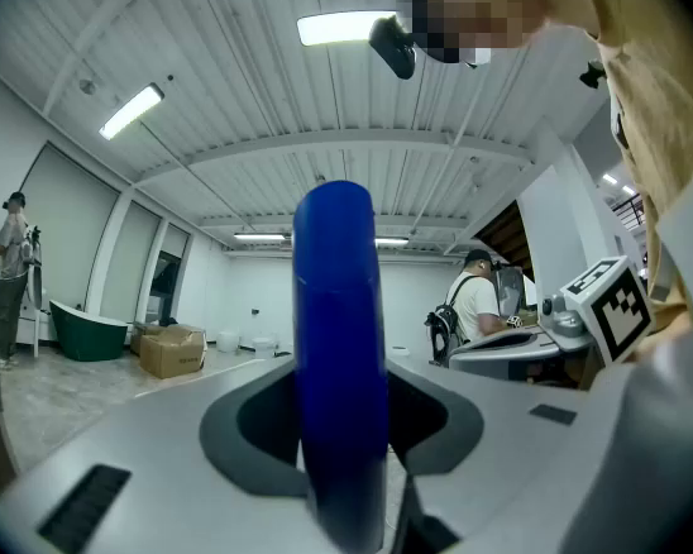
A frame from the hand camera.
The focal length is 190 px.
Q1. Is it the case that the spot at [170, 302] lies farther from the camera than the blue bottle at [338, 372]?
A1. Yes

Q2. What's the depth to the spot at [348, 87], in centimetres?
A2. Approx. 117.1 centimetres

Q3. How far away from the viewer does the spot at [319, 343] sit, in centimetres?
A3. Approx. 7.7 centimetres

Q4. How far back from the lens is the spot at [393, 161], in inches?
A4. Approx. 79.5 inches

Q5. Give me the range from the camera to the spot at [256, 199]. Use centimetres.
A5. Approx. 285.1 centimetres

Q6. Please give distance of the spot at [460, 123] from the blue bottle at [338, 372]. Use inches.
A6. Approx. 90.3 inches

